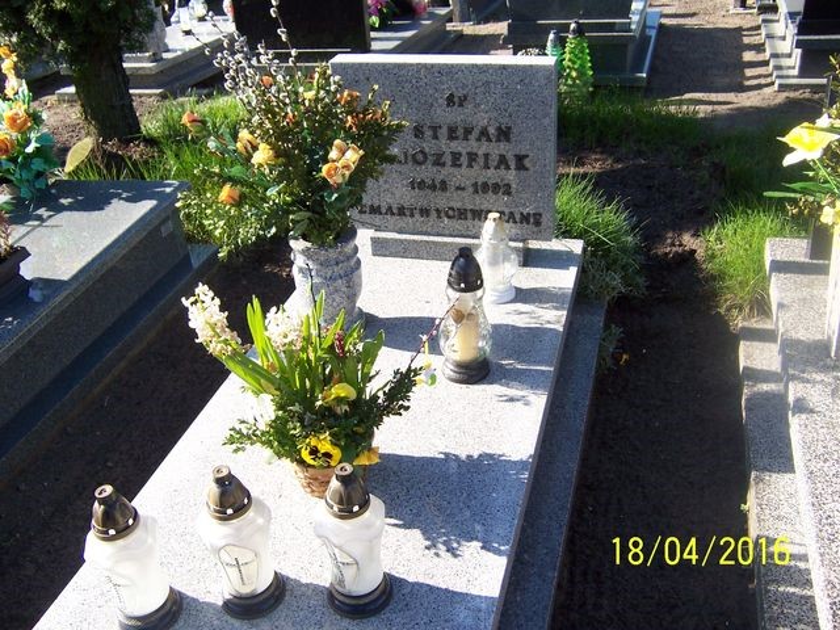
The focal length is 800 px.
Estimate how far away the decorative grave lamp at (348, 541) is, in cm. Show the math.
Edges: (344, 463), (358, 618)
Physical span ≈ 25.9 cm
Span in the image = √((358 − 344)² + (618 − 463)²) = 156 px
Depth = focal length × physical span / span in the image = 800 × 25.9 / 156 = 132.8 cm
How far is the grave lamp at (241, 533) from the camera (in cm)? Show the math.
Edges: (224, 465), (254, 619)
Physical span ≈ 26.3 cm
Span in the image = √((254 − 224)² + (619 − 465)²) = 157 px
Depth = focal length × physical span / span in the image = 800 × 26.3 / 157 = 134.0 cm
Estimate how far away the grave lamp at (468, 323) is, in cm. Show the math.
Edges: (465, 246), (465, 384)
Physical span ≈ 32.0 cm
Span in the image = 384 − 246 = 138 px
Depth = focal length × physical span / span in the image = 800 × 32.0 / 138 = 185.5 cm
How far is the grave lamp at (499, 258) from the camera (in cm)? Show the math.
Edges: (489, 213), (507, 303)
Physical span ≈ 24.7 cm
Span in the image = √((507 − 489)² + (303 − 213)²) = 92 px
Depth = focal length × physical span / span in the image = 800 × 24.7 / 92 = 214.8 cm
